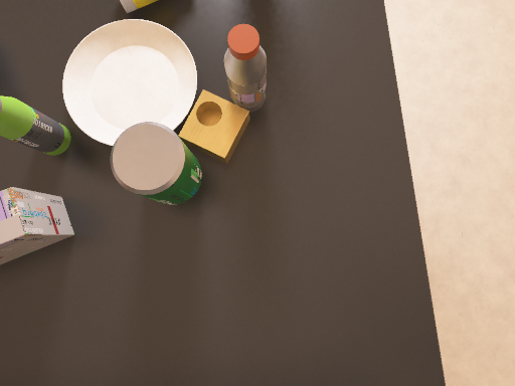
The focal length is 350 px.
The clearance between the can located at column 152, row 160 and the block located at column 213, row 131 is 0.008 m.
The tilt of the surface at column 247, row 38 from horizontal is 0 degrees.
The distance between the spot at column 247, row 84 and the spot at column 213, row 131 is 0.075 m.
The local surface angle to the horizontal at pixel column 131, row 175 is 0 degrees.
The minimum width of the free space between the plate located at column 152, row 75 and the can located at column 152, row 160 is 0.008 m.
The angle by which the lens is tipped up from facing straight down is 7 degrees.
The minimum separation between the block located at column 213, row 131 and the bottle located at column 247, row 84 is 0.006 m.
